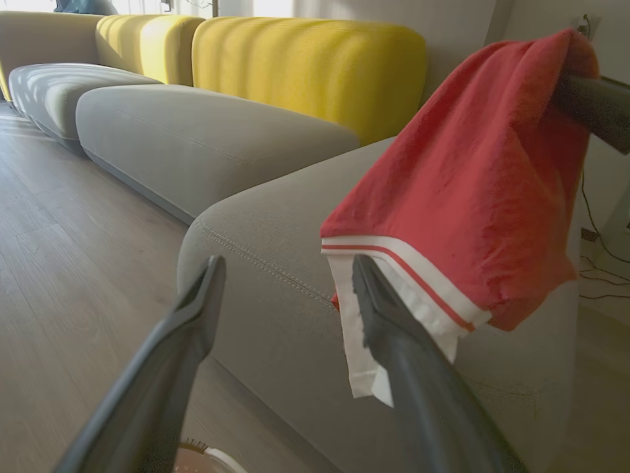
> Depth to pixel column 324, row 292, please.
Approximately 41.0 cm.
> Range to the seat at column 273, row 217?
Approximately 50.9 cm.
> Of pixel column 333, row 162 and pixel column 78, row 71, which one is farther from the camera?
Pixel column 78, row 71.
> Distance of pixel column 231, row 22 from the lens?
Approximately 146.7 cm.
